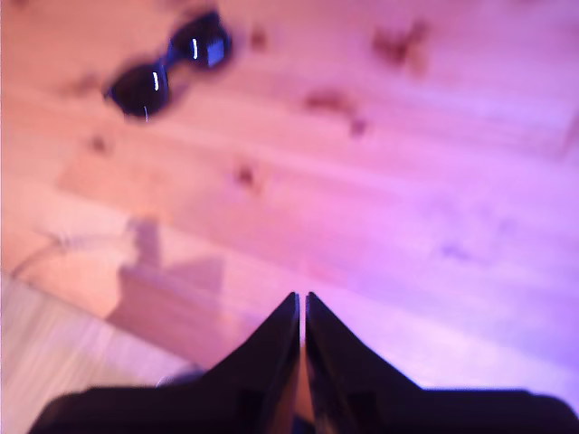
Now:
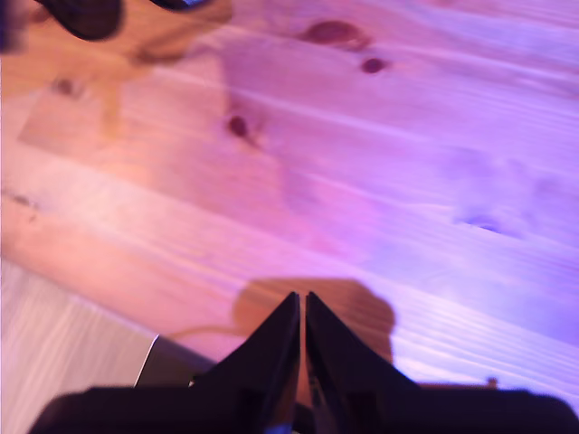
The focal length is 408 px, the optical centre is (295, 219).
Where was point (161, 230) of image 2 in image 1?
[177, 263]
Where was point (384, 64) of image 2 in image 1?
[368, 125]
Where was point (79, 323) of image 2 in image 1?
[100, 347]
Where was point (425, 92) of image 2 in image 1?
[403, 147]
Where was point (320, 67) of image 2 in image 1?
[315, 126]
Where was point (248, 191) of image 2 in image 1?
[253, 229]
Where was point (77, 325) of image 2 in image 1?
[98, 349]
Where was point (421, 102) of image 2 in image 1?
[399, 155]
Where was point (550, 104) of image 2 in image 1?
[506, 156]
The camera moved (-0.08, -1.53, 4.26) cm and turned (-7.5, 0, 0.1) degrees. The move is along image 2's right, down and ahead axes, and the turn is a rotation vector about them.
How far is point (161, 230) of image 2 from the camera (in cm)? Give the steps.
In image 1: (177, 263)
Lens distortion: small
Without the rotation = (177, 263) rotated by (7.5, 0, -0.1) degrees = (178, 210)
Disparity in y = 210 − 230 = -20 px
Pixels from centre = 210 − 219 = -9 px
Depth = (focal length × move down − pixels from centre × move ahead) ÷ disparity = (408 × (-1.53) − (-9) × 4.26) ÷ (-20) = (-624.24 − (-38.34)) ÷ (-20) = -585.9 ÷ (-20) = 29.3 cm
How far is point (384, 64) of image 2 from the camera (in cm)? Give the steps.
In image 1: (368, 125)
Lens distortion: small
Without the rotation = (368, 125) rotated by (7.5, 0, -0.1) degrees = (371, 67)
Disparity in x = 371 − 384 = -13 px
Pixels from centre = 371 − 295 = 76 px
Depth = (focal length × move right − pixels from centre × move ahead) ÷ disparity = (408 × (-0.08) − 76 × 4.26) ÷ (-13) = (-32.64 − 323.76) ÷ (-13) = -356.4 ÷ (-13) = 27.4 cm
